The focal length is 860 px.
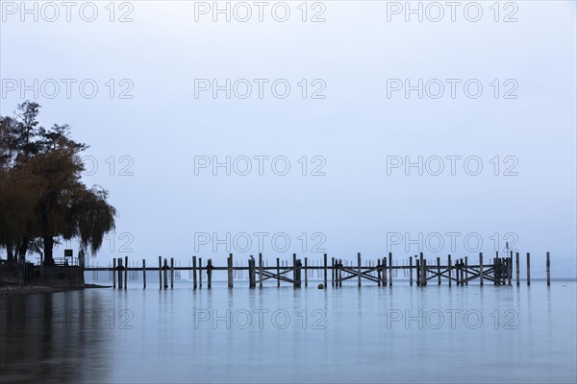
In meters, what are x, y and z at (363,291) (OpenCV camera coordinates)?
(4.97, 6.55, 56.41)

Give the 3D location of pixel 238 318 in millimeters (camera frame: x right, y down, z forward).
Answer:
(-1567, 3925, 26594)

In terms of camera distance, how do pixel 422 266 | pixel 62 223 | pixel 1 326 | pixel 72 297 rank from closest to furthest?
pixel 1 326, pixel 72 297, pixel 62 223, pixel 422 266

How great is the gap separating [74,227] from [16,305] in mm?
25654

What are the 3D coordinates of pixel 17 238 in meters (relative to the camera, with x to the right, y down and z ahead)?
(-15.56, 2.68, 49.25)

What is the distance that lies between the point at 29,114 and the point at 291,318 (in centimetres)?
4478

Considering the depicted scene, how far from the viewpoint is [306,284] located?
6888 centimetres

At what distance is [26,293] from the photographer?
164ft

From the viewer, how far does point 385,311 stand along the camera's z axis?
30.5 metres

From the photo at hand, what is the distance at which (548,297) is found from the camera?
161ft

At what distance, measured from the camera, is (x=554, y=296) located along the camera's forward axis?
5169 cm

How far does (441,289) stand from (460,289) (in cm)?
141

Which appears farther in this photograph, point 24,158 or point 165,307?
point 24,158

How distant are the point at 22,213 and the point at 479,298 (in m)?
25.3

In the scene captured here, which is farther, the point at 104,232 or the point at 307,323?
the point at 104,232

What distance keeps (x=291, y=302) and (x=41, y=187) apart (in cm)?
2163

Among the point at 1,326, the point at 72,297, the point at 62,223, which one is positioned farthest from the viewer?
the point at 62,223

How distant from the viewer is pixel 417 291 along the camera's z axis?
56219 millimetres

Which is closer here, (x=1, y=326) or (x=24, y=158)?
(x=1, y=326)

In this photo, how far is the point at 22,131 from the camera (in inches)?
2542

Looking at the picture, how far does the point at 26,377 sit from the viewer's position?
1255 cm

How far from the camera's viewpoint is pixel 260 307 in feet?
111

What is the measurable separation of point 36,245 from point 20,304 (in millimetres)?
32640
